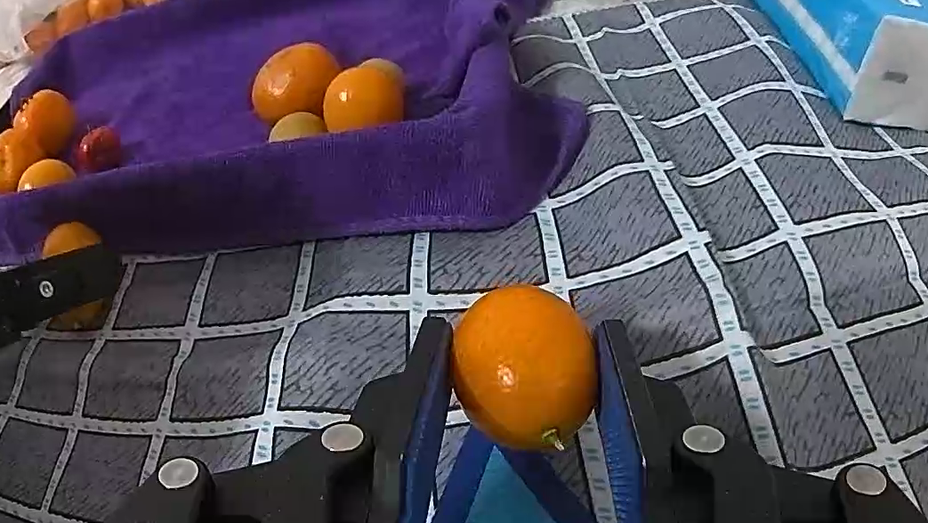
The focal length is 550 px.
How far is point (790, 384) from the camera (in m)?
0.126
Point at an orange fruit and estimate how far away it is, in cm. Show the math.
Location: (524, 358)
Edges: (452, 367), (596, 367)
Apparent size = 596 − 452 = 144 px
Real size ≈ 2.8 cm
Distance from the camera = focal length × real size ÷ apparent size = 550 × 2.8 ÷ 144 = 10.7 cm
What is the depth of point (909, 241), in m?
0.156
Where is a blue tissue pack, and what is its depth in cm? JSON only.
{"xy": [895, 53], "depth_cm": 18.1}
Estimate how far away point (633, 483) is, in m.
0.070
